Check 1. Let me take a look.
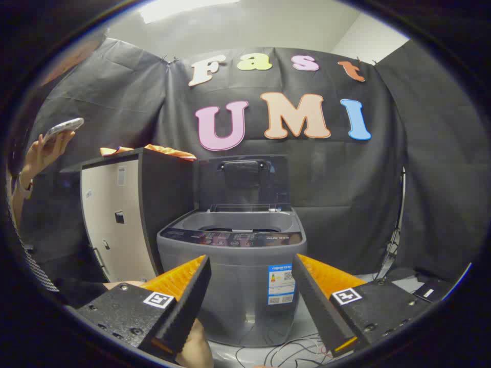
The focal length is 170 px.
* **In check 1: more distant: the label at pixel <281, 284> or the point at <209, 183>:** point at <209, 183>
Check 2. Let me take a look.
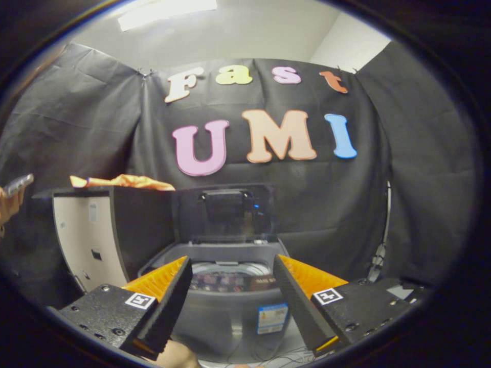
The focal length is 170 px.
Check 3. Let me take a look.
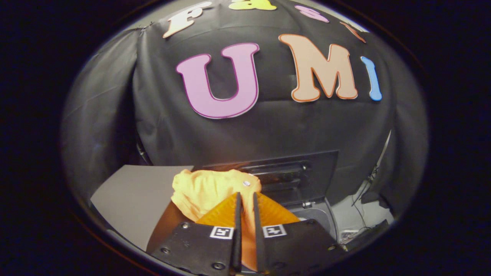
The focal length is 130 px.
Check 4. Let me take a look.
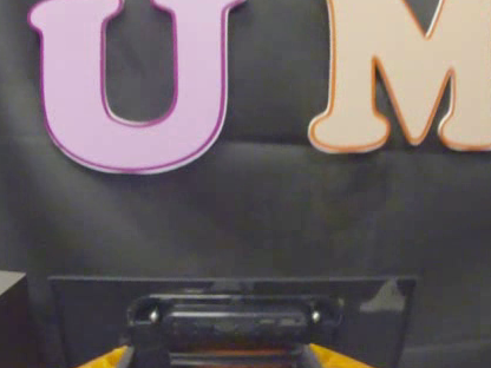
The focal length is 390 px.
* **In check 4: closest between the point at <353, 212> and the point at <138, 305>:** point at <138, 305>
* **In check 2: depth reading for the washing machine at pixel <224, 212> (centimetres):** 54.6
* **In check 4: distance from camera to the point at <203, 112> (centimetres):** 47.7
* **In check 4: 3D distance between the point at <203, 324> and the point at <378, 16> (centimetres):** 46.1
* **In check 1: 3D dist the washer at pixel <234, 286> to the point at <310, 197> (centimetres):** 57.5
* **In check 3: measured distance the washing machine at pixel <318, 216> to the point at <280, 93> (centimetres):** 49.3
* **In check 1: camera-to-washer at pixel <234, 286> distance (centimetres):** 27.1
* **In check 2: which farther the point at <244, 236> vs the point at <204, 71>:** point at <204, 71>
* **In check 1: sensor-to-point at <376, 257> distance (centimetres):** 67.7
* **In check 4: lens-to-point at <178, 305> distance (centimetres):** 31.9
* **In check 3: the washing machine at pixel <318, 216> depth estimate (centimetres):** 30.0
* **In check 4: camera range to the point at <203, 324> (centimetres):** 31.4
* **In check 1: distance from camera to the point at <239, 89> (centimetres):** 75.1
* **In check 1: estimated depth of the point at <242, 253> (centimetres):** 27.4
